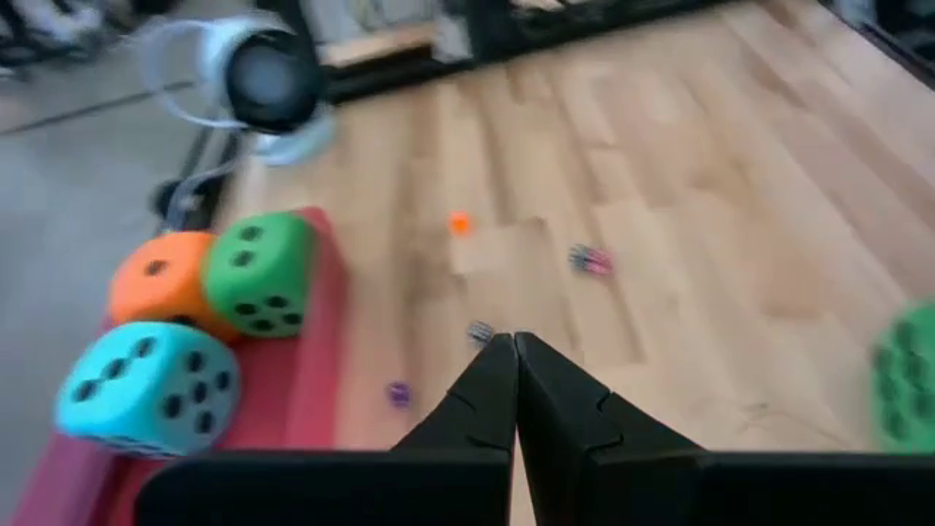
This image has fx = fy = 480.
Prompt: Judging by the image, how wide do you think the green die @ (257,272) is? Round it.
Response: Roughly 3 inches

Prompt: Tell me the distance from the viewpoint to the green die @ (257,272). Round it.
Response: Roughly 14 inches

Prompt: How do the orange die @ (157,294) and the small blue die @ (151,389) compare, which is closer to the camera?
Response: The small blue die

